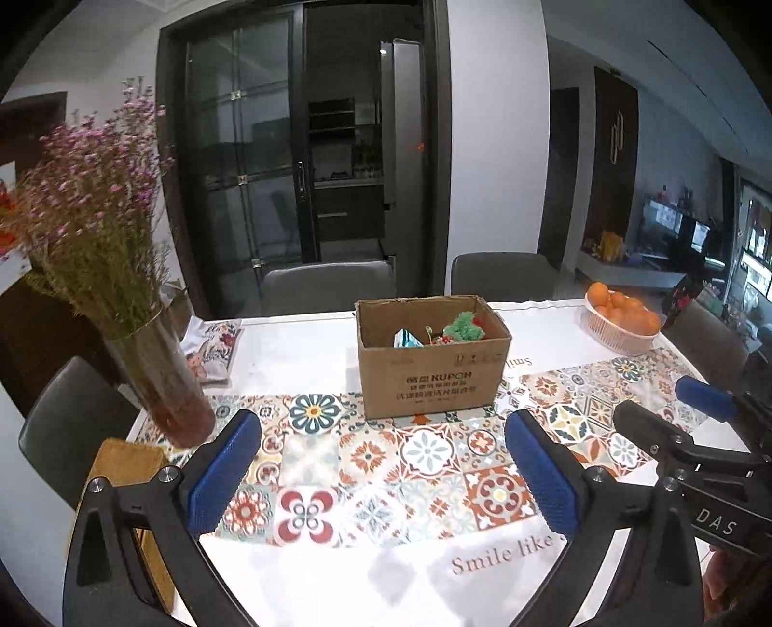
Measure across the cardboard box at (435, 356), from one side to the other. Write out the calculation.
Real size ≈ 20.5 cm
Edges: (432, 297), (438, 411)
Size in the image = √((438 − 432)² + (411 − 297)²) = 114 px
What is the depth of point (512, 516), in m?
0.328
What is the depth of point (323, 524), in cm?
33.4
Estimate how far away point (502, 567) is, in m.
0.265
